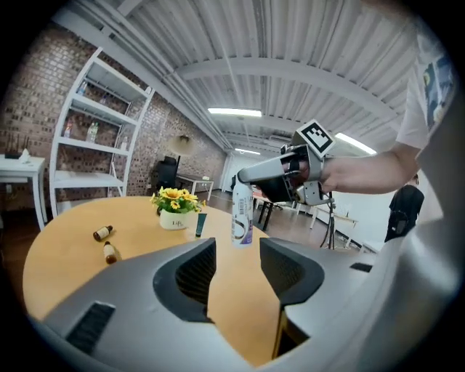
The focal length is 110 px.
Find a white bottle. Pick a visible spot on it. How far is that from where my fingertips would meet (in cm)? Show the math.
Where the fingertips would meet: pixel (242, 232), depth ≈ 11.0 cm
White bottle: pixel (243, 209), depth ≈ 17.5 cm
Ahead = object depth − fingertip depth = 17.5 − 11.0 = 6.5 cm
Right of the fingertips ≈ 0.5 cm
Down from the fingertips ≈ -0.9 cm
Distance = √(ahead² + right² + down²) = √(6.5² + 0.5² + (-0.9)²) = 6.6 cm
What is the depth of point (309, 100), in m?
1.739
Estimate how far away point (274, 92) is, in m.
1.894
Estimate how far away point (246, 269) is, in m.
0.312
